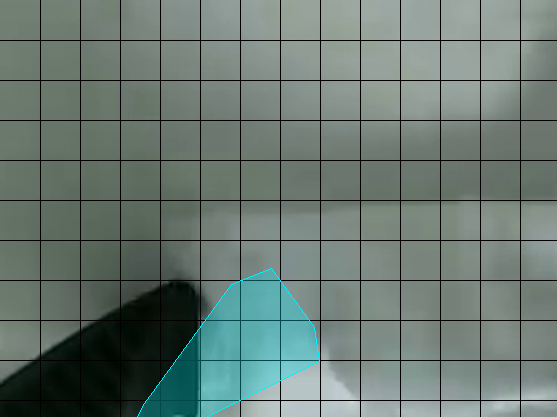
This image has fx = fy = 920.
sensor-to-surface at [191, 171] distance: 11.0 centimetres
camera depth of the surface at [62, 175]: 10.8 centimetres
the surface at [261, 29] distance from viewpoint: 10.4 centimetres
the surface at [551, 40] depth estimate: 10.9 centimetres
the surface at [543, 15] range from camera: 10.7 centimetres
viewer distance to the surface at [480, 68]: 10.9 centimetres
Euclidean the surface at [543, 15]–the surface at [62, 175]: 5.9 centimetres
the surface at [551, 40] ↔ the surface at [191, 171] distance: 4.5 centimetres
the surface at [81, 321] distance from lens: 11.6 centimetres
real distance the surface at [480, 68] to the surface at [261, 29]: 2.6 centimetres
